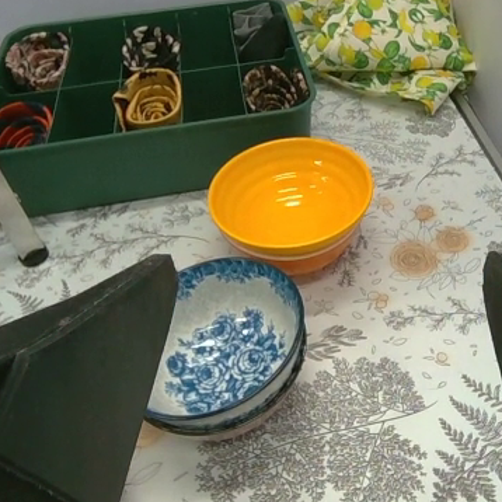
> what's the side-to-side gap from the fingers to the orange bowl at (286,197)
left by 0.038 metres
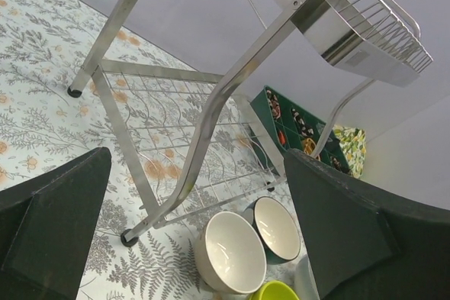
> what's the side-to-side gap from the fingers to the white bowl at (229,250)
right by 0.048 metres
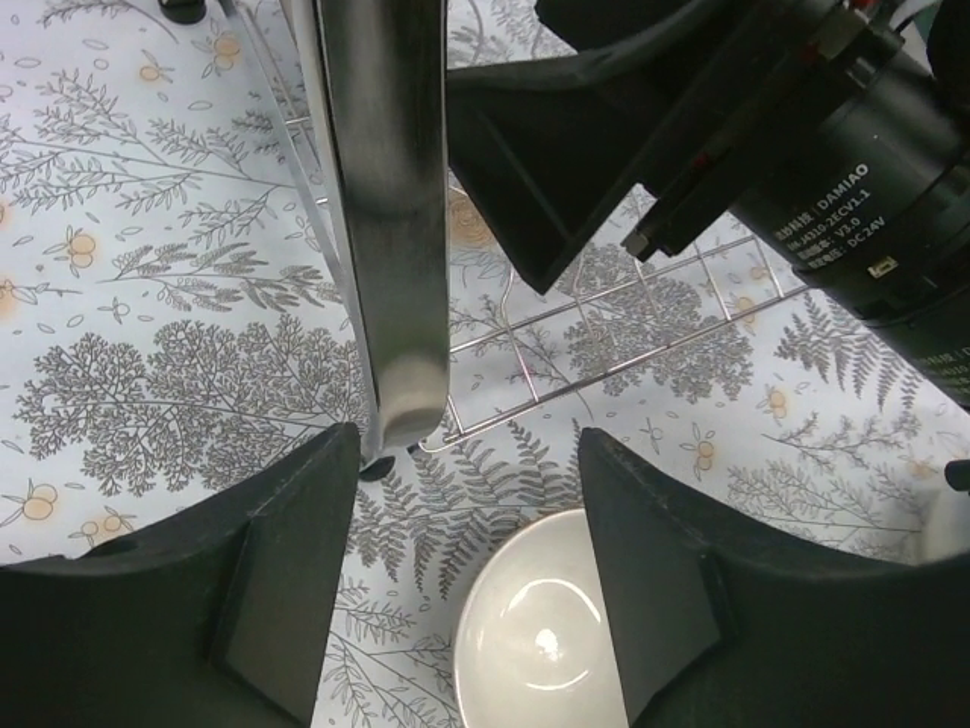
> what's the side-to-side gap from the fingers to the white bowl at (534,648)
right by 0.031 metres
